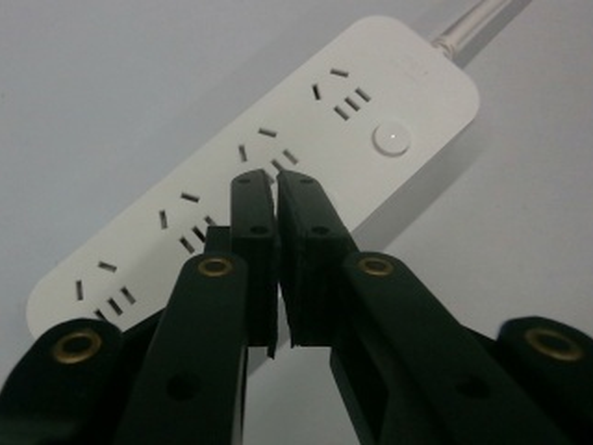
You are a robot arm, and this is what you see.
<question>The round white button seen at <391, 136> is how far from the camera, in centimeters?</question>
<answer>16.3 cm</answer>
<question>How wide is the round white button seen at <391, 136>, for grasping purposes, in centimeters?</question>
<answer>1.5 cm</answer>
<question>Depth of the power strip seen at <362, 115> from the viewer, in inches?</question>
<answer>6.6 in</answer>
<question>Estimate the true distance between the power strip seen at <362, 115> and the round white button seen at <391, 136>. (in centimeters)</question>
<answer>1.5 cm</answer>
